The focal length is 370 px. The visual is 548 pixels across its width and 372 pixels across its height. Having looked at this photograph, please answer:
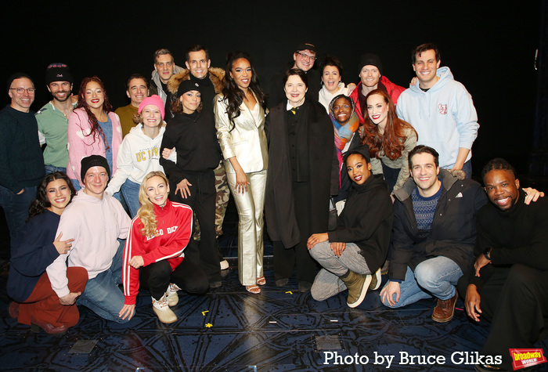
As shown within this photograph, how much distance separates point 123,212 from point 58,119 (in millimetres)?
1007

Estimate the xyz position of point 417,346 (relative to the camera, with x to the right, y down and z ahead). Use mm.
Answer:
(822, 918, 2133)

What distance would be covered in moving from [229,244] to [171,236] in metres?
1.40

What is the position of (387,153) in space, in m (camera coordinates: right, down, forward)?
(0.84, -0.24, 2.75)

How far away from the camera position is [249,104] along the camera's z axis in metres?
2.78

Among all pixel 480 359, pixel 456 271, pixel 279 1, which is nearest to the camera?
pixel 480 359

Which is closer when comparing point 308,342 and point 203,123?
point 308,342

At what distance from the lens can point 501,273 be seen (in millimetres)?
2152

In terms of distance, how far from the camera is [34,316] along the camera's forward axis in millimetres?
2398

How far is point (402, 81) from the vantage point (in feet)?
21.6

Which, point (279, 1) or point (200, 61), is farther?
point (279, 1)

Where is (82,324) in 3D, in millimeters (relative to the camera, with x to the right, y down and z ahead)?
(-1294, 937, 2521)

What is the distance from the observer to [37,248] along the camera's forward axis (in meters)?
2.36

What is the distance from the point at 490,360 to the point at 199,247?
212 centimetres

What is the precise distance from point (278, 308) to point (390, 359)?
0.86 m

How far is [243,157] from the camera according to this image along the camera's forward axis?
2.78 meters

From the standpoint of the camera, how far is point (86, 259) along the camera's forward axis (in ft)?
8.20

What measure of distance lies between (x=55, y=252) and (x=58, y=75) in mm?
1479

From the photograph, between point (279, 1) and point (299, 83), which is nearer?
point (299, 83)

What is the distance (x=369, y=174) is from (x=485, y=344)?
4.00ft

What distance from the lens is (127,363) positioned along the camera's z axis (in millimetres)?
2084

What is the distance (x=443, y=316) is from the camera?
2.39 meters

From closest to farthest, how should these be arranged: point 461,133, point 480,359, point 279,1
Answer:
point 480,359 < point 461,133 < point 279,1
